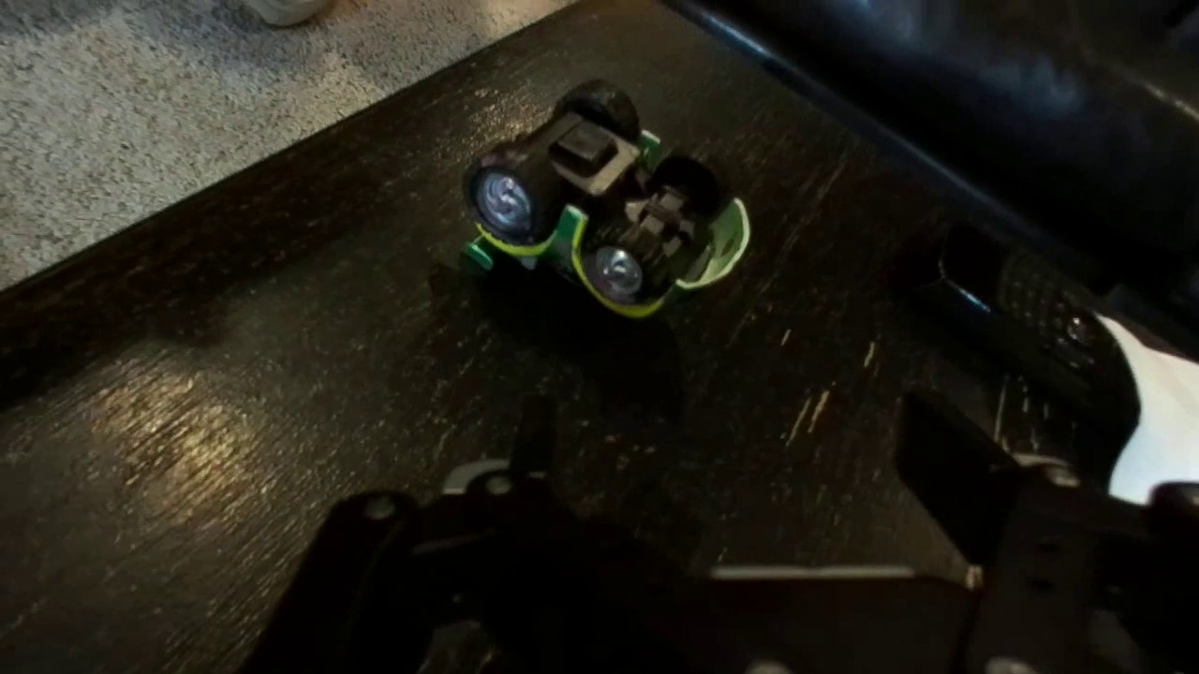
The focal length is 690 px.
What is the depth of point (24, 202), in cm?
61.3
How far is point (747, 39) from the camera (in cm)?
66.3
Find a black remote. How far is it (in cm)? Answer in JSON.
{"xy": [1040, 319], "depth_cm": 29.7}
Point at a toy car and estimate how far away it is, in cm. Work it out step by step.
Position in the image: (646, 215)
Opposite edges: (509, 142), (677, 294)
Span in the image = sqrt((677 - 509)**2 + (294 - 142)**2) = 227 px
Actual span ~ 6.8 cm
Depth = focal length * actual span / span in the image = 690 * 6.8 / 227 = 20.7 cm
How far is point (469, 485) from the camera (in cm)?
11.9
